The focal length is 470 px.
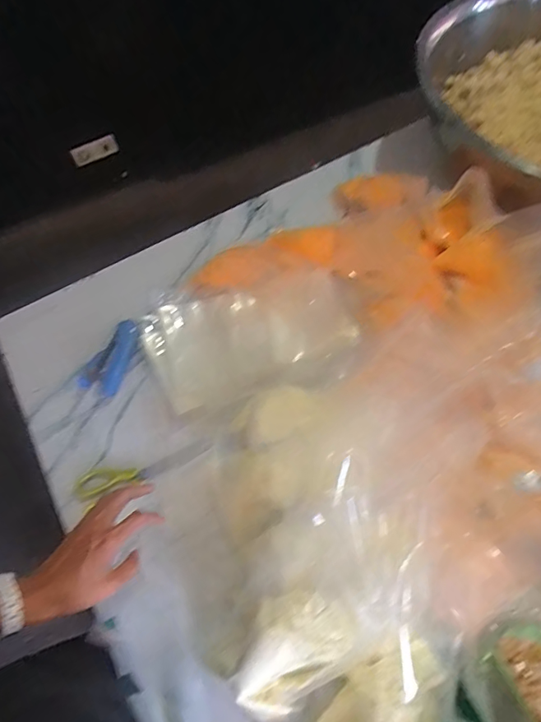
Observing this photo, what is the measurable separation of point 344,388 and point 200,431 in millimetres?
204

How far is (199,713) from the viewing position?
505 millimetres

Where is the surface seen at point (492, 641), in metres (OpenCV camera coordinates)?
(0.239, 0.303, 0.508)

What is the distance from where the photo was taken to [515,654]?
0.494 m

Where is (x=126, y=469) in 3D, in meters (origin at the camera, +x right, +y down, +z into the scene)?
(-0.195, 0.147, 0.634)

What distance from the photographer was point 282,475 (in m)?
0.584

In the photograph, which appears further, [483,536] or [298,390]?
[298,390]

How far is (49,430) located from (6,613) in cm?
31.0

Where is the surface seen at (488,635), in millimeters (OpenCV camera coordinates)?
(239, 300, 513)

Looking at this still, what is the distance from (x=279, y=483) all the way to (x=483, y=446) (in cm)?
24.7

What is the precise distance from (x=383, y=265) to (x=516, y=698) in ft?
1.745

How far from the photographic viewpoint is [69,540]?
480 millimetres

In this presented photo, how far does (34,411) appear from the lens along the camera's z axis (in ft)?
2.242

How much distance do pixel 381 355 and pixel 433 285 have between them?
0.411 feet

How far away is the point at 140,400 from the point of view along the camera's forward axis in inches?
27.13

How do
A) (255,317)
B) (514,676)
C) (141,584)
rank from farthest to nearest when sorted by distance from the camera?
(255,317)
(141,584)
(514,676)

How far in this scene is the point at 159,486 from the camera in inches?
24.31

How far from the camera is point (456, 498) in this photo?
1.763ft

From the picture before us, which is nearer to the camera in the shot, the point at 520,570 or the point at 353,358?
the point at 520,570

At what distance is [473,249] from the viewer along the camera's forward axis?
0.645 m

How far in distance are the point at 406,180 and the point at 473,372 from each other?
1.028ft

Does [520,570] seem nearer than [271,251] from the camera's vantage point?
Yes

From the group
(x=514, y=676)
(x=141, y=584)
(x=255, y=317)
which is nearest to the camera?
(x=514, y=676)
